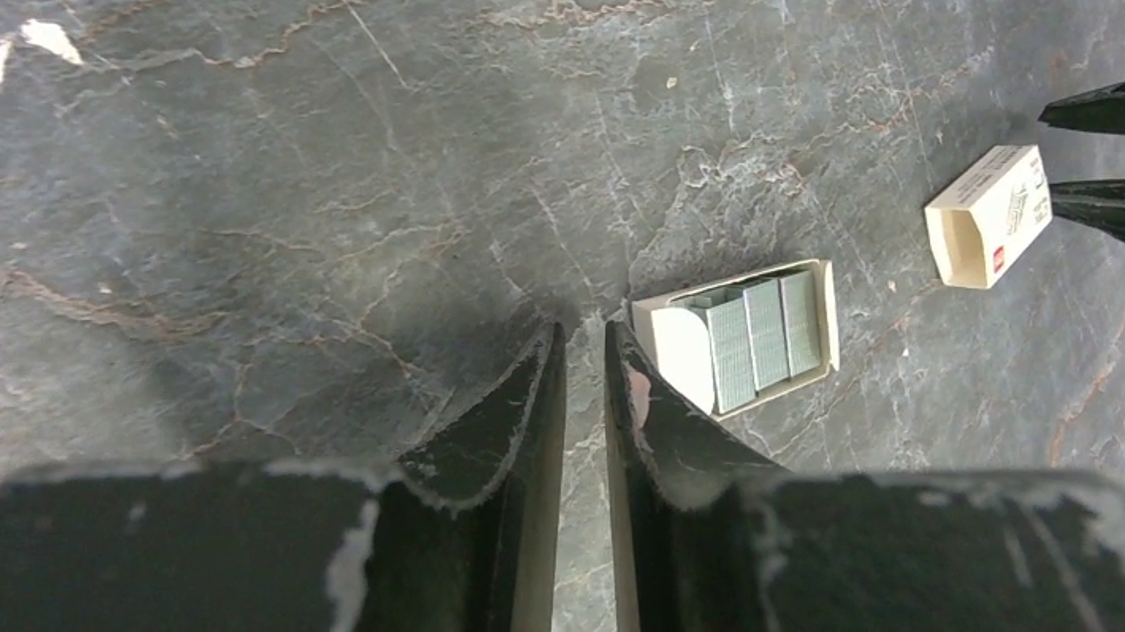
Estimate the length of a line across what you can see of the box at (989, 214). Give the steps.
Physical size ≈ 3.4 cm
Opposite edges: (959, 179), (1022, 252)
Apparent size = sqrt((1022 - 959)^2 + (252 - 179)^2) = 96 px
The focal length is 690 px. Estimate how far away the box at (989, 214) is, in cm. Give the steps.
Depth = focal length * physical size / apparent size = 690 * 3.4 / 96 = 24.4 cm
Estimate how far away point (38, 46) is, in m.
0.10
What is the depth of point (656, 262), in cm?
16.9
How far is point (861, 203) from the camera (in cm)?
21.4
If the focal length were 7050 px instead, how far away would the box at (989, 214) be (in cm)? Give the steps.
Depth = focal length * physical size / apparent size = 7050 * 3.4 / 96 = 249.7 cm
